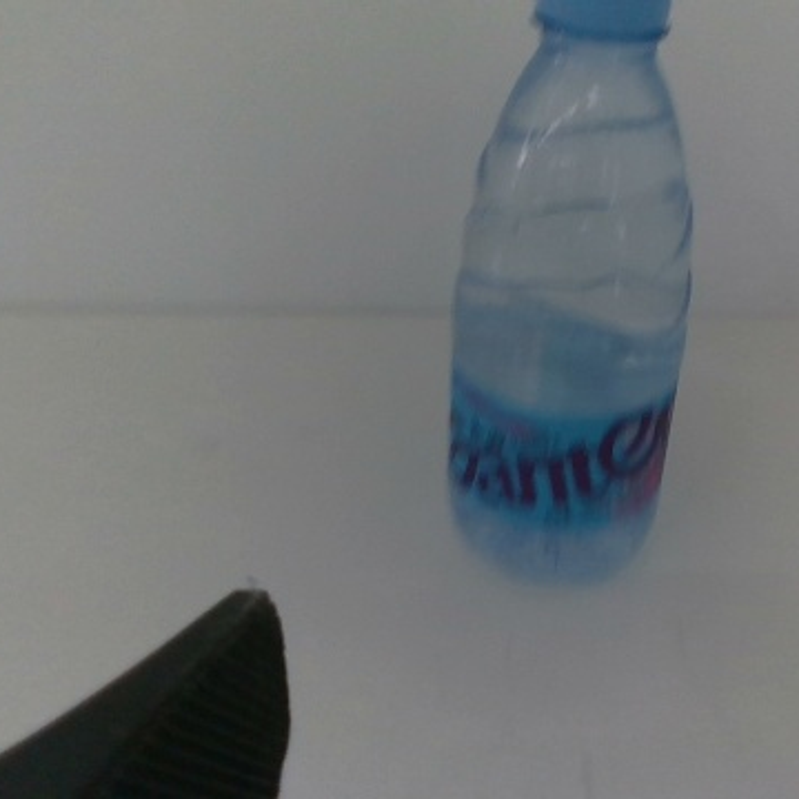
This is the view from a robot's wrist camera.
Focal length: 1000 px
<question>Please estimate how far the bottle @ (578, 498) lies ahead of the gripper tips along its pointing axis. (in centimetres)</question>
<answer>approx. 14.5 centimetres</answer>
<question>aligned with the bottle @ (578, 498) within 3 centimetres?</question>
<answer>no</answer>
